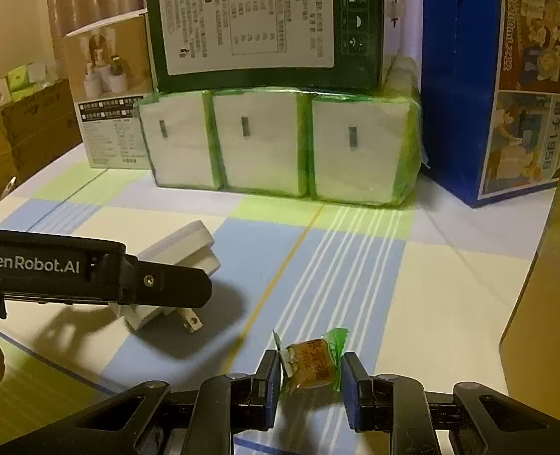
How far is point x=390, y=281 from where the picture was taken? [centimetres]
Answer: Depth: 23.1 centimetres.
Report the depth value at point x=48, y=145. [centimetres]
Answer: Looks like 102.6 centimetres.
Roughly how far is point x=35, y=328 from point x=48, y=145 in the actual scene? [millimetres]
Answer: About 1050 millimetres apart.
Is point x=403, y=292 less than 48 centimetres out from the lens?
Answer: Yes
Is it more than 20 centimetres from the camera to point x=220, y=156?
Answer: Yes
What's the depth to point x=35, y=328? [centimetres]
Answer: 21.9 centimetres, roughly.
